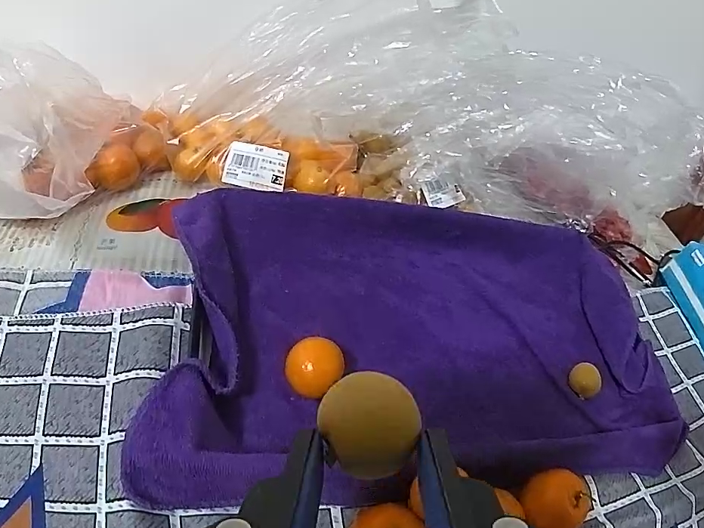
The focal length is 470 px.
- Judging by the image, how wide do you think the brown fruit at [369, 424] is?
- 0.024 m
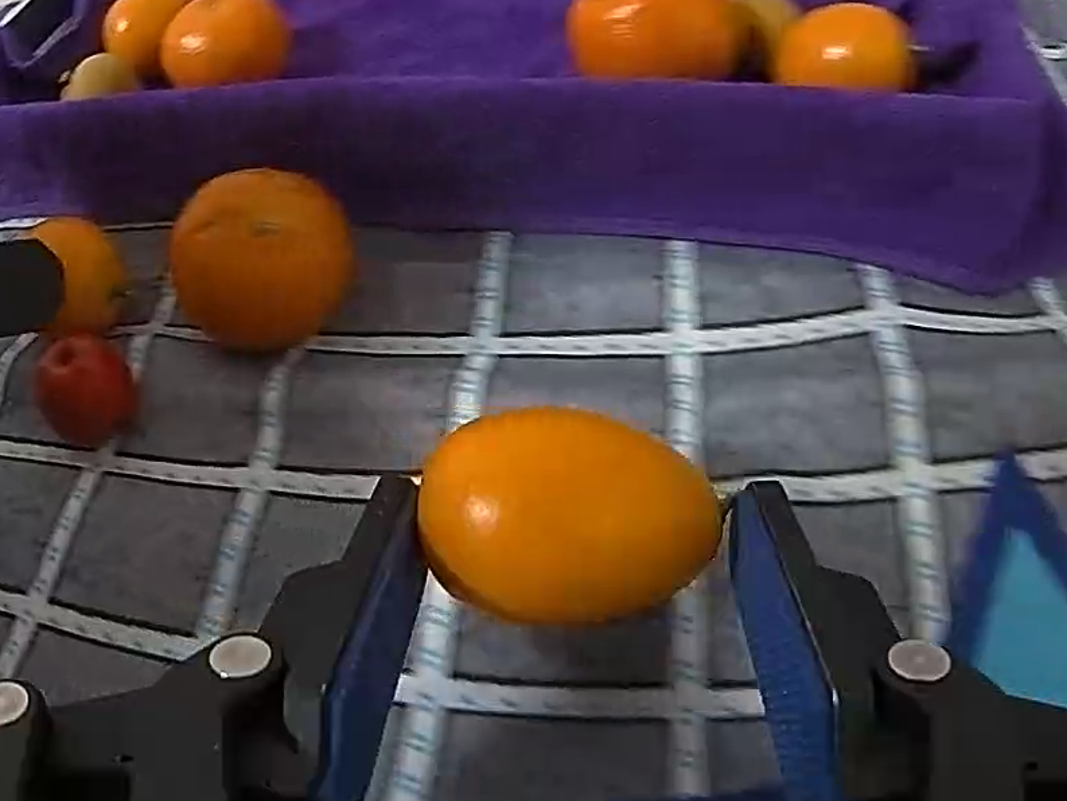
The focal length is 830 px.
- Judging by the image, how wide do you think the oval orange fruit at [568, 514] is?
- 0.042 m
